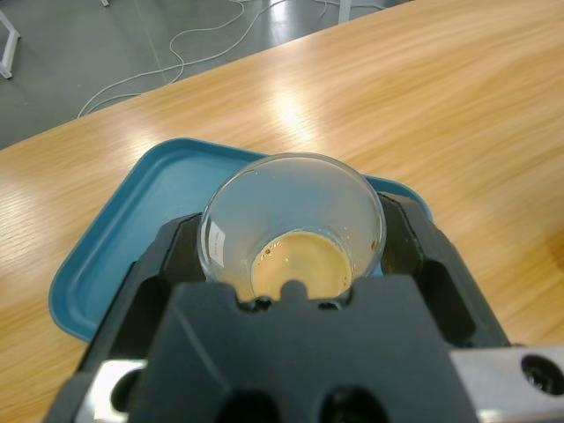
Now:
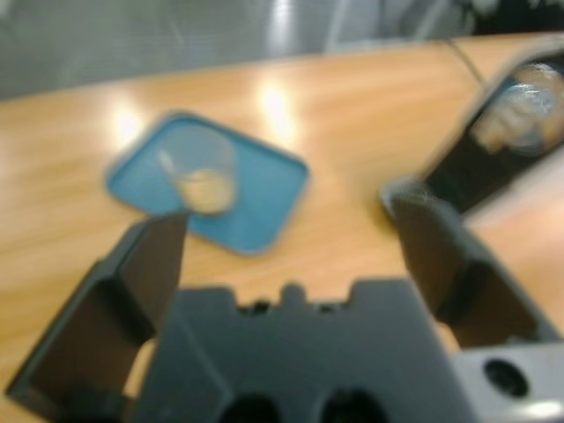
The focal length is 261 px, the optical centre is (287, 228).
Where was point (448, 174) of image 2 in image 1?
out of view
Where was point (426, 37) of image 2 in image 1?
out of view
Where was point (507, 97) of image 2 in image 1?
out of view
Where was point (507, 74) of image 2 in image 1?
out of view
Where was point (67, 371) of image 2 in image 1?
on the gripper
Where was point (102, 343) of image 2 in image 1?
on the gripper
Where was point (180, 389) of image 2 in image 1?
on the gripper
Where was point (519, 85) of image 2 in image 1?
out of view
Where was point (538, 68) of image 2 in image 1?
out of view
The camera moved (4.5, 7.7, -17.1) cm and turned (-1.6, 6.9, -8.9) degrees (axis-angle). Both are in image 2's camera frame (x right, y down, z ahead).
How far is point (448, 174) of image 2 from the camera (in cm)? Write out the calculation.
In image 1: out of view, so can't triangulate
Depth ≈ 32.2 cm
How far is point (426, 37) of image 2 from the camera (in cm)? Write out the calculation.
In image 1: out of view, so can't triangulate
Depth ≈ 195.6 cm
